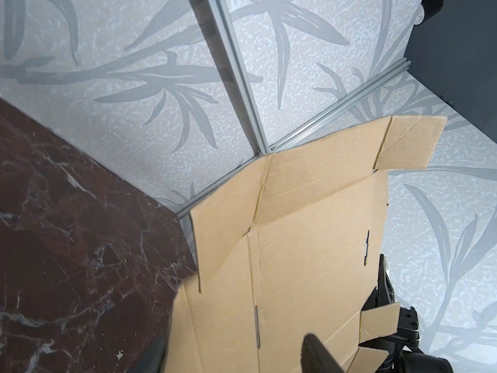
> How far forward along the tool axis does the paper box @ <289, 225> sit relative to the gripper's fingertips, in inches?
Around 3.1 in to go.
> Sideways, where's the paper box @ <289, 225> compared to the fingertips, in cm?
Roughly 3.7 cm right.
